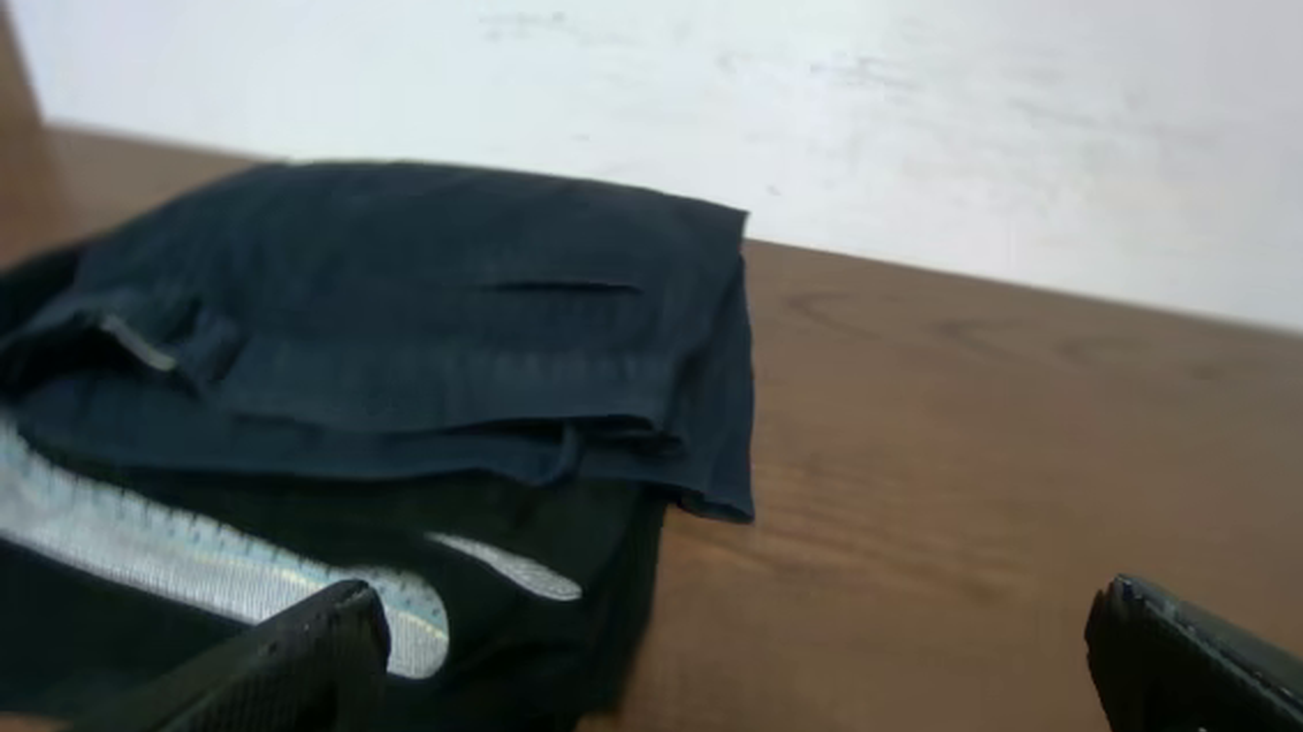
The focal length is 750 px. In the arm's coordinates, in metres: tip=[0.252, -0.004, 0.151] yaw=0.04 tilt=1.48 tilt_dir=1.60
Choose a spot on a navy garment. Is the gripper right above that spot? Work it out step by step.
Navy garment: at (351, 321)
Going straight down, the gripper lands: below the picture
Offset right in the picture: about -0.141 m
Offset up in the picture: about 0.194 m
Picture right, in the arm's axes = (cos(yaw), sin(yaw)) = (cos(0.04), sin(0.04)) = (0.999, 0.040)
Picture up, in the arm's axes = (-sin(yaw), cos(yaw)) = (-0.040, 0.999)
Move = offset right * picture right + offset up * picture up = -0.141 * (0.999, 0.040) + 0.194 * (-0.040, 0.999) = (-0.149, 0.188) m
Goal = tip + move = (0.252, -0.004) + (-0.149, 0.188) = (0.103, 0.184) m
Length of the move = sqrt((-0.149)^2 + 0.188^2) = 0.240 m
Lined up (within 0.02 m)? 0.240 >= 0.02, so no
